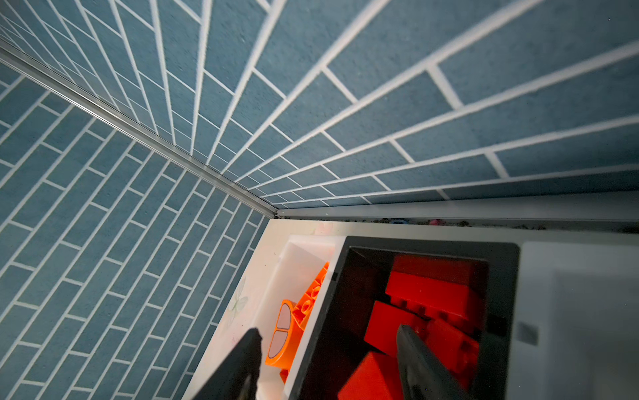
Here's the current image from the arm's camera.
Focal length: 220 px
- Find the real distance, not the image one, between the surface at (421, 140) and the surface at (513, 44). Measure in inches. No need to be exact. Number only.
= 3
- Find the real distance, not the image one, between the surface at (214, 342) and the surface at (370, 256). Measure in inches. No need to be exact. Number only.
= 21
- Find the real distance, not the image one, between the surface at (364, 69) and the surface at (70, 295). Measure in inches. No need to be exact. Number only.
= 28
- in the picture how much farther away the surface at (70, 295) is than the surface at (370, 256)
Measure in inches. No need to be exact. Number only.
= 12
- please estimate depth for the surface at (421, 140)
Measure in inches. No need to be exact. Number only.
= 7
